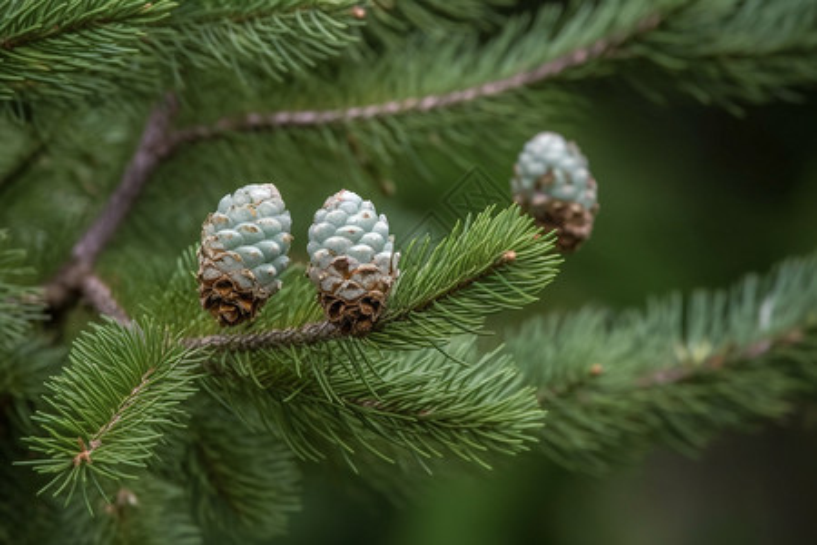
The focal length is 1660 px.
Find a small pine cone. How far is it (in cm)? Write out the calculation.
Pixel: (351, 262)
Endpoints: (344, 189), (358, 333)
Size in pixels = √((358 - 344)² + (333 - 189)²) = 145 px
Physical size ≈ 4.4 cm
Depth = focal length · physical size / size in pixels = 1660 · 4.4 / 145 = 50.4 cm
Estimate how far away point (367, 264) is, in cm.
50.6
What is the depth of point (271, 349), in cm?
53.4
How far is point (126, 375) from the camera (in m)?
0.512
